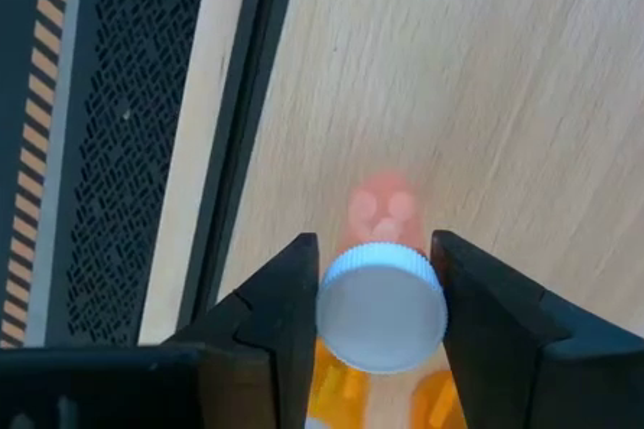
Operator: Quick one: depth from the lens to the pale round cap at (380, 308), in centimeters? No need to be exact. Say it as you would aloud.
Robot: Nine centimetres.
